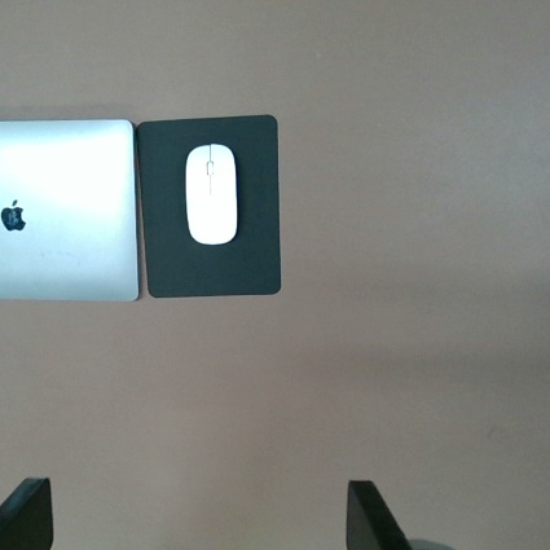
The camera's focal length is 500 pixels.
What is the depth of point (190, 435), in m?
0.66
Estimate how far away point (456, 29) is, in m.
0.54
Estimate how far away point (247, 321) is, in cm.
62.6
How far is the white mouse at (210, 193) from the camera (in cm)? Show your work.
Actual size ≈ 11.3 cm
Edges: (209, 145), (213, 243)
Size in the image = √((213 − 209)² + (243 − 145)²) = 98 px
Depth = focal length × actual size ÷ size in the image = 500 × 11.3 ÷ 98 = 57.7 cm
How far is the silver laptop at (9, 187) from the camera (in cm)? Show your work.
Actual size ≈ 21.1 cm
Edges: (9, 122), (11, 298)
Size in the image = √((11 − 9)² + (298 − 122)²) = 176 px
Depth = focal length × actual size ÷ size in the image = 500 × 21.1 ÷ 176 = 59.9 cm
